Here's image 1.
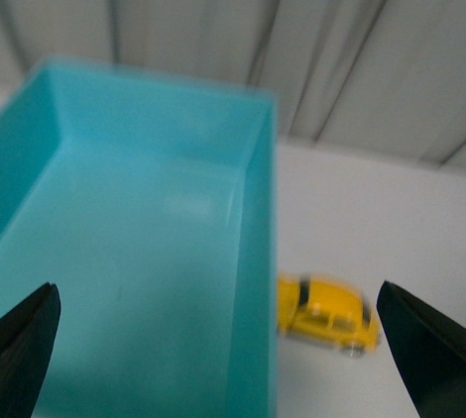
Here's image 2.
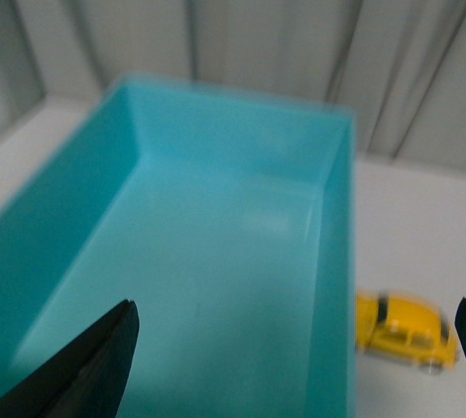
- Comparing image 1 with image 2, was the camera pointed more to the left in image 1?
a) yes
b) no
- b
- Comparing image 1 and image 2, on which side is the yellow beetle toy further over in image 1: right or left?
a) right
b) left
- b
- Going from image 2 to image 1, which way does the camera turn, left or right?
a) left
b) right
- b
